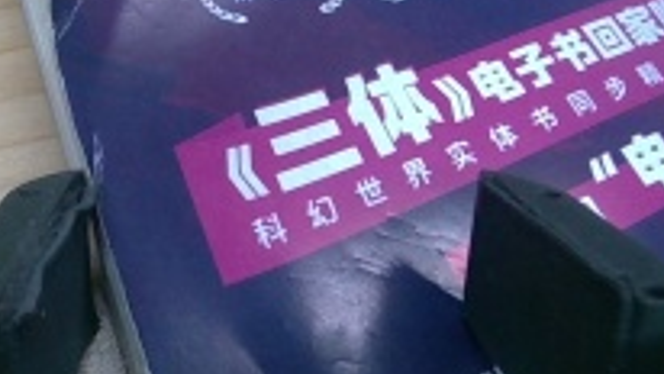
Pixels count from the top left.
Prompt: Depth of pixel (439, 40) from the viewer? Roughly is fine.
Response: The depth is 14 centimetres.

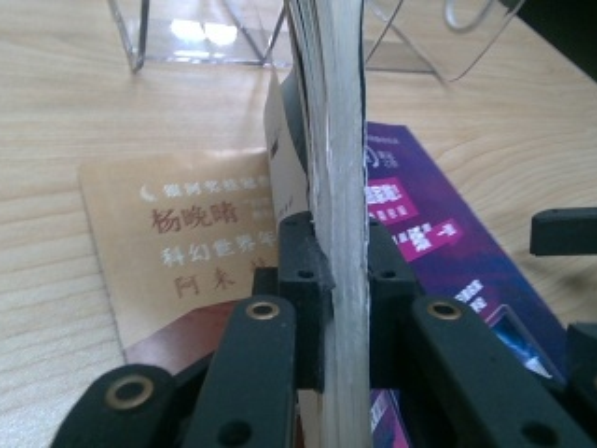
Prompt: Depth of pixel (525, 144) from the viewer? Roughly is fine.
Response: The depth is 31 centimetres.

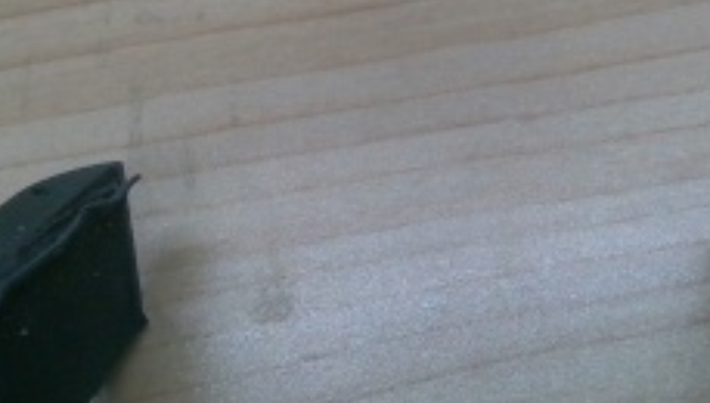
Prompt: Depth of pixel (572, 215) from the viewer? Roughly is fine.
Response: The depth is 10 centimetres.

